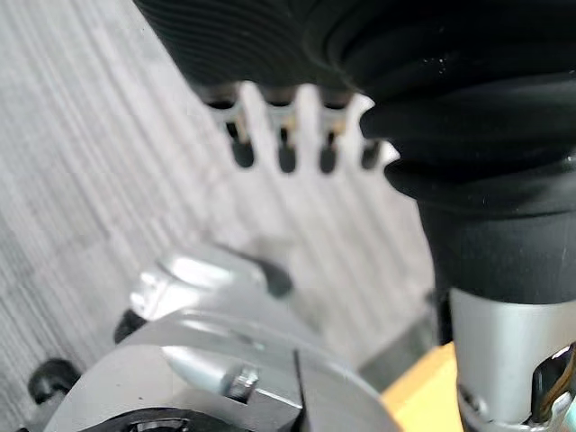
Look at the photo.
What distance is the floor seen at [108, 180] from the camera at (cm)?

The floor seen at [108, 180] sits 48.2 centimetres from the camera.

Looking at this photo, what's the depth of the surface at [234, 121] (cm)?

Looking through the camera, the surface at [234, 121] is about 15.1 centimetres away.

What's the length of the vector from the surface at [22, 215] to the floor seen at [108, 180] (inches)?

The surface at [22, 215] and the floor seen at [108, 180] are 5.5 inches apart.

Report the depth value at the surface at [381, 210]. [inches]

The camera is separated from the surface at [381, 210] by 25.4 inches.

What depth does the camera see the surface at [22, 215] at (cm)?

The distance between the lens and the surface at [22, 215] is 44.3 centimetres.

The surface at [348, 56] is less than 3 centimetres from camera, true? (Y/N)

N

